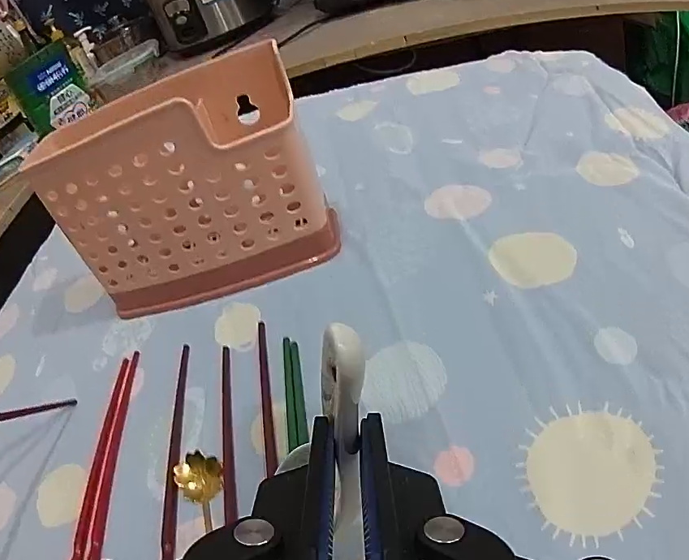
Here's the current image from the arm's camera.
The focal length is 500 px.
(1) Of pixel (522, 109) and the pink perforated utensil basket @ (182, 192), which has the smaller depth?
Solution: The pink perforated utensil basket @ (182, 192)
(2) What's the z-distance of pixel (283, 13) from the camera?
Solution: About 98.0 cm
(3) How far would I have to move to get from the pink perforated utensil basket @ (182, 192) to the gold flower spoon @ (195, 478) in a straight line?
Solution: About 17.0 cm
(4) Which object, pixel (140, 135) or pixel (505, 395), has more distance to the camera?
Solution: Pixel (140, 135)
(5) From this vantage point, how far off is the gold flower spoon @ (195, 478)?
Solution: About 24.2 cm
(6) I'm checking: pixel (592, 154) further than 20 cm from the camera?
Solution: Yes
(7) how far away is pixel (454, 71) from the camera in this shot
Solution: About 54.2 cm
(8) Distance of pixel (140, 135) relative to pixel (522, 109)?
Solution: About 33.8 cm
